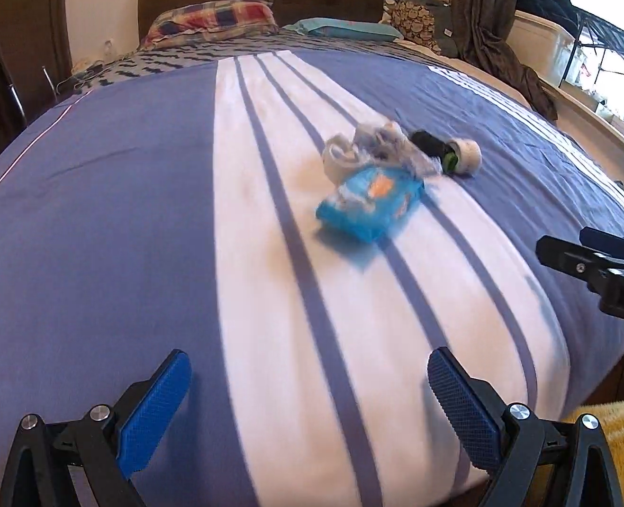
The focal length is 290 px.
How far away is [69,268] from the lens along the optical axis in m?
0.15

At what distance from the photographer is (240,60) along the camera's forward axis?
2.011 feet

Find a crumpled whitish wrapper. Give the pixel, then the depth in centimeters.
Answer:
(370,149), 22.8 centimeters

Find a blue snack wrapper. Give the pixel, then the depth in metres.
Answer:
(370,201), 0.175 metres

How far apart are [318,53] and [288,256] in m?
0.76

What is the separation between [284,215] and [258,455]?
143 mm

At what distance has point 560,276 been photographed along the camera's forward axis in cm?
16.3

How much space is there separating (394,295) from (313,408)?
0.07 meters

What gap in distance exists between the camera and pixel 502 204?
215mm

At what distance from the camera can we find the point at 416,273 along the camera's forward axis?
0.523ft

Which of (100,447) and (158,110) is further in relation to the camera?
(158,110)

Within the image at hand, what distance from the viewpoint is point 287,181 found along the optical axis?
220 millimetres

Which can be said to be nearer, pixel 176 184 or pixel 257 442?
pixel 257 442

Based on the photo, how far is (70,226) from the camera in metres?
0.18

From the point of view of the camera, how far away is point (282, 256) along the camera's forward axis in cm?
16.7

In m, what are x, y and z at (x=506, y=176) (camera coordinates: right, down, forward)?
(0.204, -0.084, 0.251)

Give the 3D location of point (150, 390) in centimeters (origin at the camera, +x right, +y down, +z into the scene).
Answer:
(-5.3, 4.4, 7.7)

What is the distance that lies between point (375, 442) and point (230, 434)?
0.203 ft
